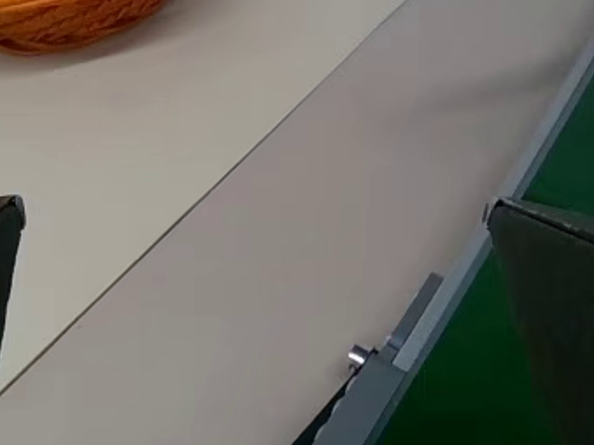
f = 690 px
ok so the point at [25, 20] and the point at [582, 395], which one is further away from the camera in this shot point at [25, 20]
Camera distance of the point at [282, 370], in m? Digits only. 0.312
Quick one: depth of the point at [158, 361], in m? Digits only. 0.311
